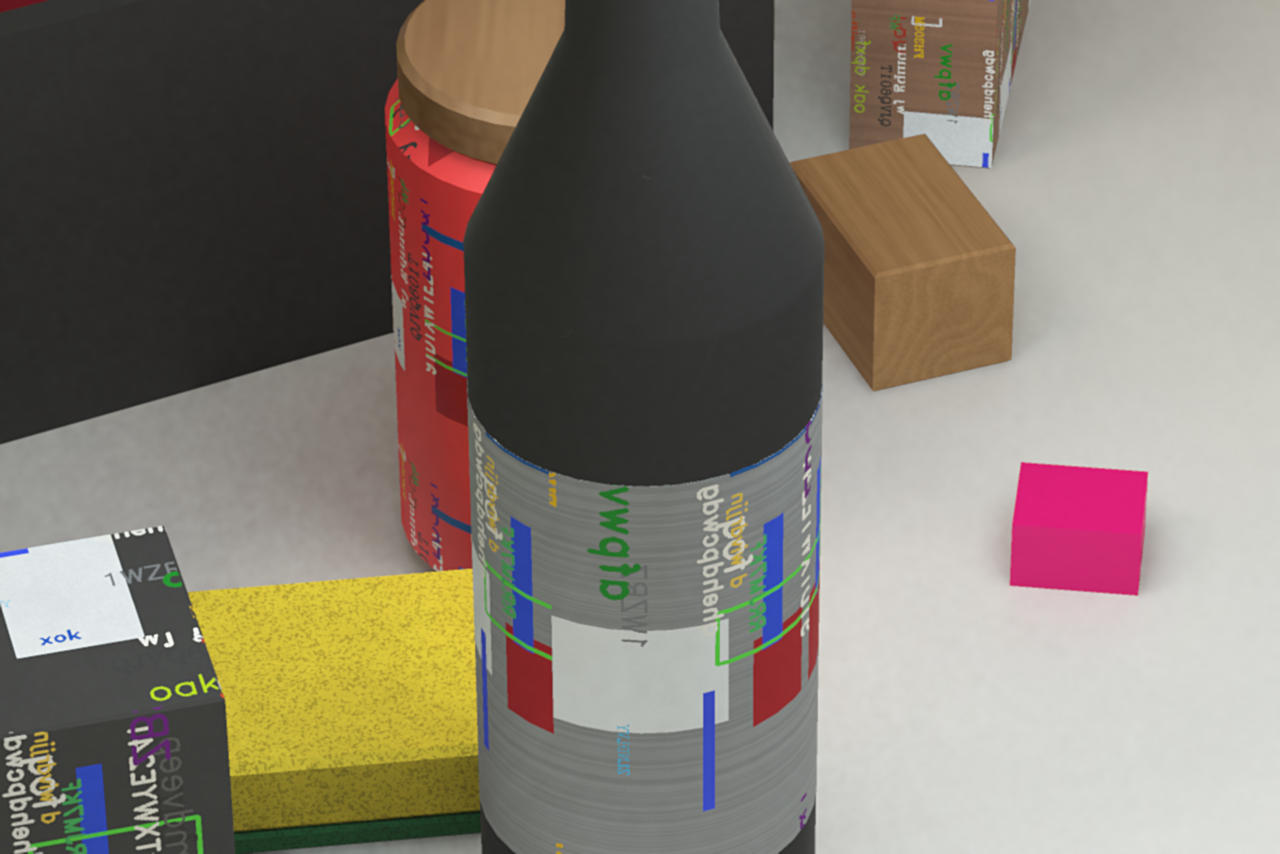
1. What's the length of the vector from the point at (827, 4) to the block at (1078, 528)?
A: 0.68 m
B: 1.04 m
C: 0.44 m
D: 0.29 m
D: 0.29 m
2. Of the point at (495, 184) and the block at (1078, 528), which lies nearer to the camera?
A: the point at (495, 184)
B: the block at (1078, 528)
A: the point at (495, 184)
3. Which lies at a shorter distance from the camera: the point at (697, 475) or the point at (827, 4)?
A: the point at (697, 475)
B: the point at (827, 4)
A: the point at (697, 475)
